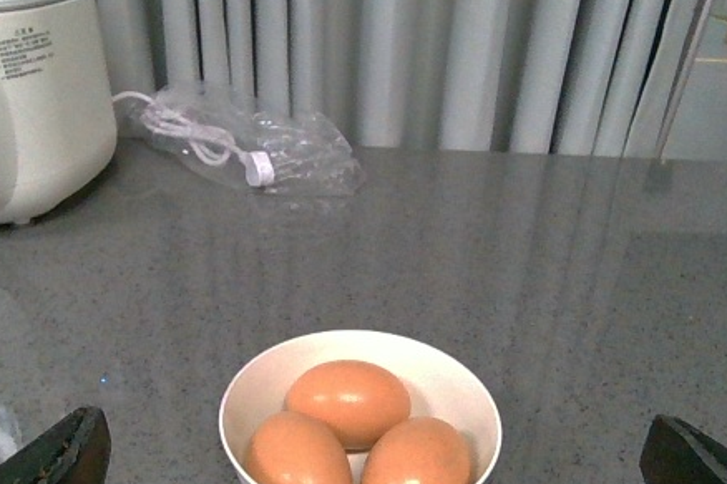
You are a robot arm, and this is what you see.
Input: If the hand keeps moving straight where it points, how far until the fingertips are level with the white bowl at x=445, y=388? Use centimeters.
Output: 17.0 centimeters
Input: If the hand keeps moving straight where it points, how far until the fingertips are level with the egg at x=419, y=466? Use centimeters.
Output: 11.1 centimeters
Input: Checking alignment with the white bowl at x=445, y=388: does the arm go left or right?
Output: Right
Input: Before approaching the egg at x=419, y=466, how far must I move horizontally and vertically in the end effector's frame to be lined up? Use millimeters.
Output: Right 33 millimeters, down 119 millimeters
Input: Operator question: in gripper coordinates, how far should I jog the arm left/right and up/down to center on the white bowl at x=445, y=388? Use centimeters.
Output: Right 5.5 centimeters, down 12.9 centimeters
